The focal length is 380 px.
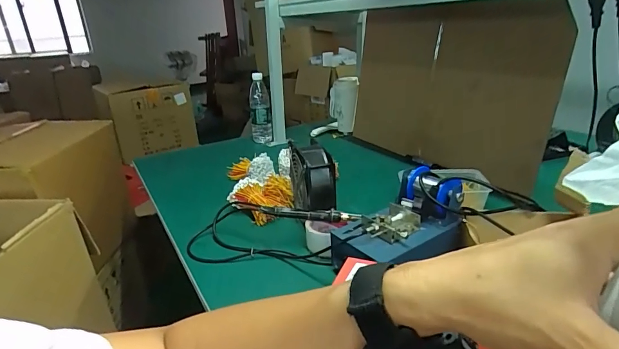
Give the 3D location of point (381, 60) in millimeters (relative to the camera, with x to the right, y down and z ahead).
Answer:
(217, -346, 1149)

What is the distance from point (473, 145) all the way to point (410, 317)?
1.142 meters

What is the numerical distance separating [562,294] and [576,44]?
2.299ft

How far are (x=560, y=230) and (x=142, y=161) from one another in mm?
1203

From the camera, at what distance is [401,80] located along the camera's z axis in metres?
1.178

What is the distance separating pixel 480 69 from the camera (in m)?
0.960

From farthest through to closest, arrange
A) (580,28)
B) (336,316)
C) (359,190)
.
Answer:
1. (359,190)
2. (580,28)
3. (336,316)

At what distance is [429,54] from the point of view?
1020 millimetres

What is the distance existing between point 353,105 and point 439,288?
1162mm

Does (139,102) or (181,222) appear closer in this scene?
(181,222)

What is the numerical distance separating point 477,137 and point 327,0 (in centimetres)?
63.8

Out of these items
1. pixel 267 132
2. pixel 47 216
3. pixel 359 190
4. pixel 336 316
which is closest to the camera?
pixel 336 316

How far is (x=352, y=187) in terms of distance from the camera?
1.033 meters

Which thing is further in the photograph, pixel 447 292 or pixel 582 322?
pixel 447 292

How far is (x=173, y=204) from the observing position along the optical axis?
1.090 m

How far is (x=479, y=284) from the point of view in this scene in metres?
0.194

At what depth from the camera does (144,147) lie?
2096 mm

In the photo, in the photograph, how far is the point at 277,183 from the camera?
34.30 inches

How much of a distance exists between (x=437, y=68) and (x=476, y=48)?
18.3 centimetres

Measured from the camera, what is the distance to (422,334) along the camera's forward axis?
0.714 feet

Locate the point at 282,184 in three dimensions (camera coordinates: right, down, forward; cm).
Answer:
(-6.1, 2.3, 87.1)

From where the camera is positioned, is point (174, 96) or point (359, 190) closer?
point (359, 190)

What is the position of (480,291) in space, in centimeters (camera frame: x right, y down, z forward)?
(8.6, 5.9, 19.1)
